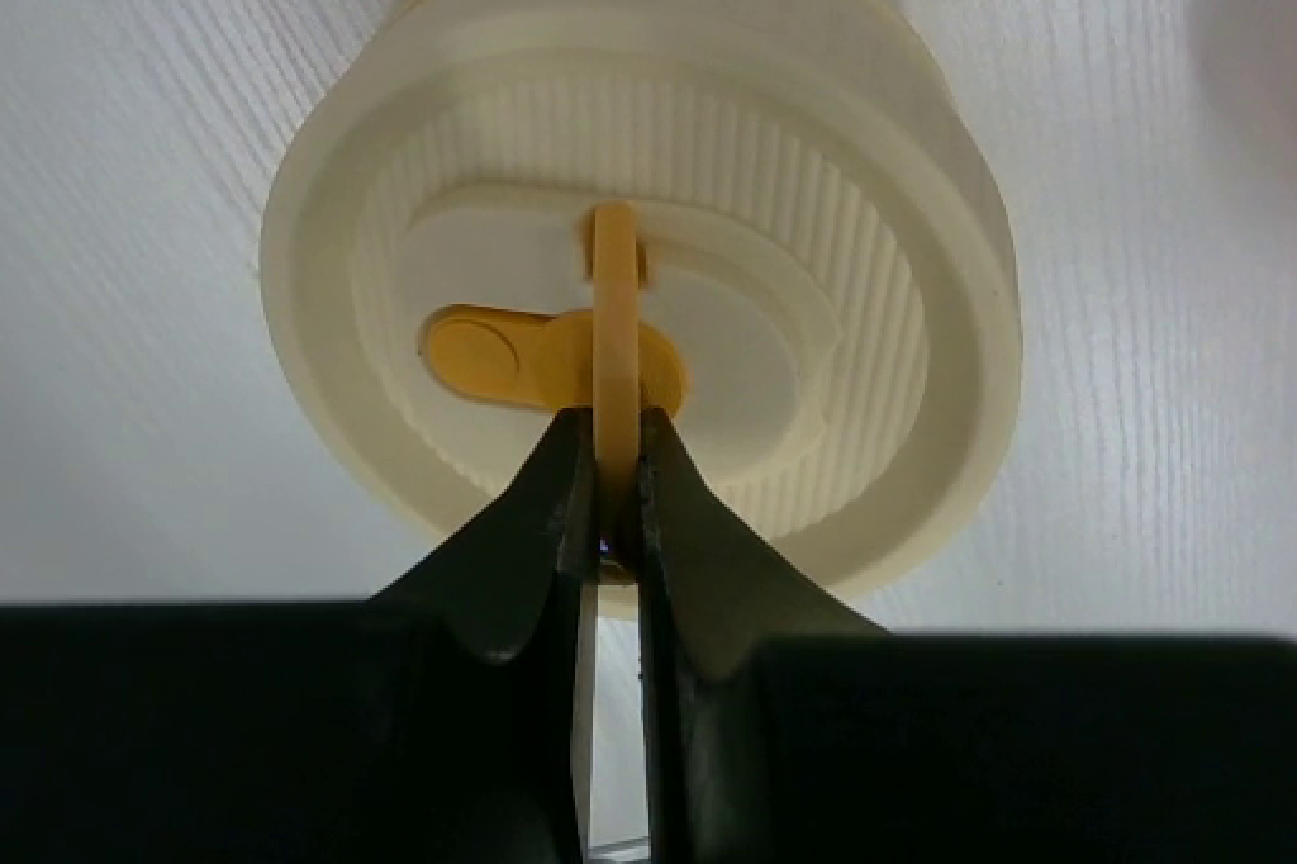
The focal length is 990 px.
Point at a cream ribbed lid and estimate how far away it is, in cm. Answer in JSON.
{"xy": [796, 176], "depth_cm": 13.4}
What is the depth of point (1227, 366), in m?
0.24
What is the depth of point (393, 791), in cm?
3.2
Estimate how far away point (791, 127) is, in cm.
13.0
